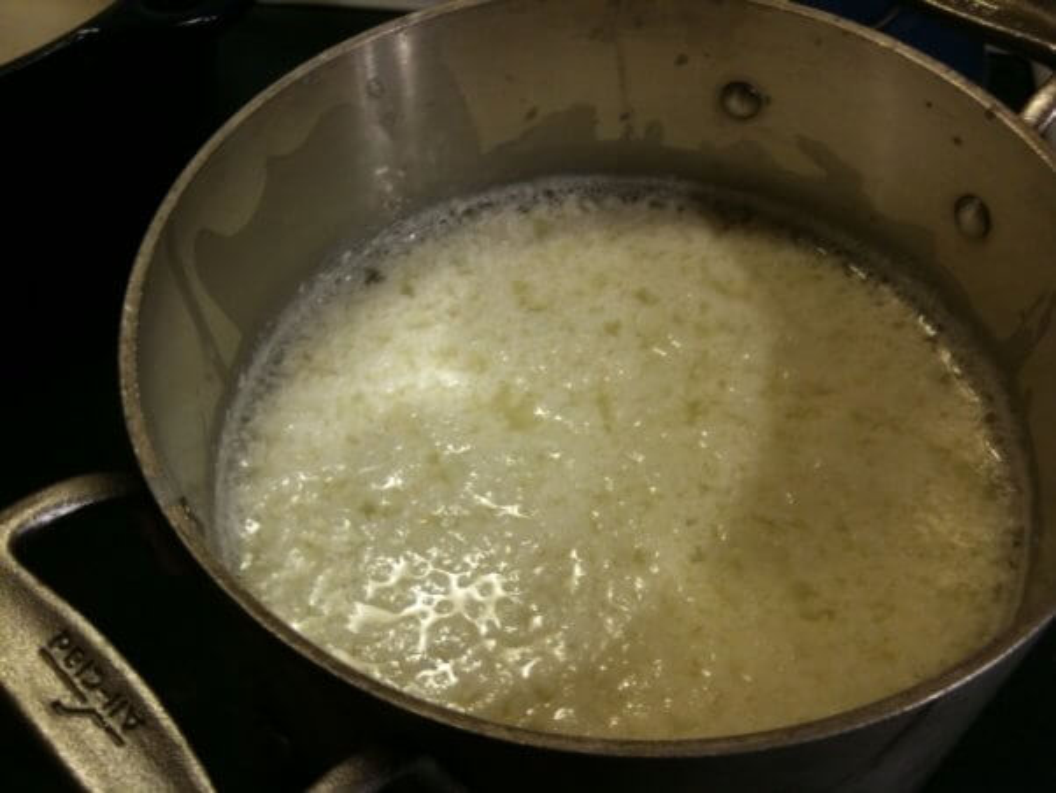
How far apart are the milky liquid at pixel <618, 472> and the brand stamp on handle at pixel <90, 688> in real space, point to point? My estimate is 17.6cm.
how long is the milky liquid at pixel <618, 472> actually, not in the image Looks like 22.1cm.
